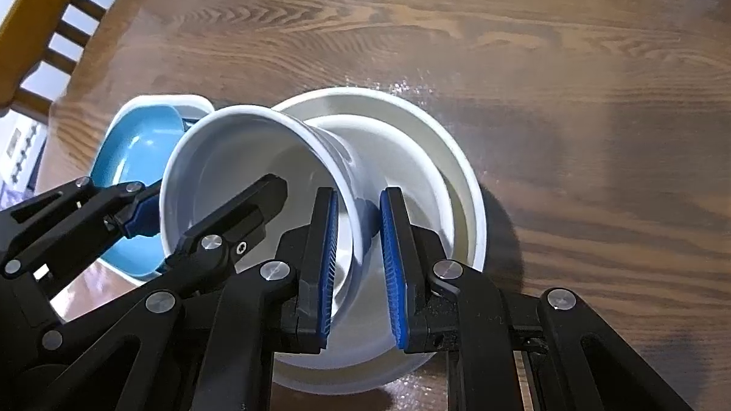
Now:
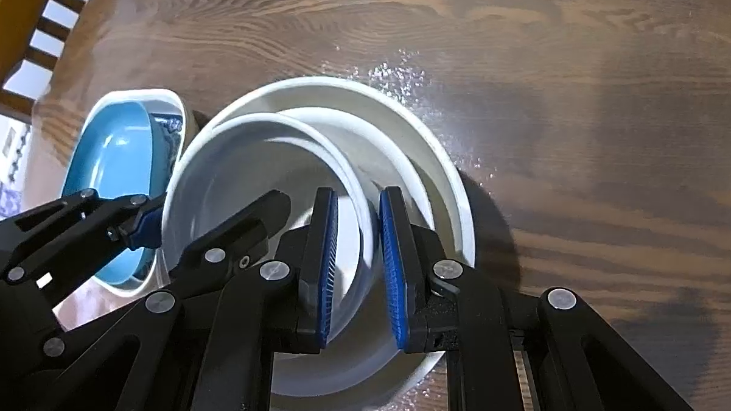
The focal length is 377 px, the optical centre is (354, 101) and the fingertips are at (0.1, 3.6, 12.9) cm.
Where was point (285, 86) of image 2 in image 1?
[310, 97]
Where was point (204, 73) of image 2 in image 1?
[231, 84]
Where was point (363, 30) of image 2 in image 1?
[384, 49]
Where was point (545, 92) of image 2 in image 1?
[544, 108]
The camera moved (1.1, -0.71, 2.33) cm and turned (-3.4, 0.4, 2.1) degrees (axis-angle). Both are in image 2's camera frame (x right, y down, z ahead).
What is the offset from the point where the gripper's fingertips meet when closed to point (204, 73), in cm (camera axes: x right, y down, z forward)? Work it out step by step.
In image 1: (231, 84)
Lens distortion: too large to triangulate
Depth ≈ 26.8 cm
Right of the camera ≈ -11.4 cm
Down from the camera ≈ -2.2 cm
Offset = (right, down, depth) - fingertips = (-11.4, -2.2, 26.8) - (0.1, 3.6, 12.9) = (-11.5, -5.8, 13.9) cm
Between the fingers? no
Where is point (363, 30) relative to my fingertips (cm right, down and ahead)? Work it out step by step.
In image 1: (384, 49)
Lens distortion: small
With the camera's turn undone = (384, 49) rotated by (3.4, -0.4, -2.1) degrees = (379, 25)
Parallax in x = 379 - 363 = 16 px
Pixels from centre = 379 - 354 = 25 px
Depth = (focal length * move right - pixels from centre * move ahead) / parallax = (377 * 1.1 - 25 * 2.33) / 16 = (414.7 - 58.25) / 16 = 356.45 / 16 = 22.3 cm
Right of the camera = (x - centre x) * depth / focal length = (363 - 354) * 22.3 / 377 = 0.5 cm
Down from the camera = (y - centre y) * depth / focal length = (30 - 101) * 22.3 / 377 = -4.2 cm
Offset = (right, down, depth) - fingertips = (0.5, -4.2, 22.3) - (0.1, 3.6, 12.9) = (0.4, -7.8, 9.4) cm
Between the fingers? no
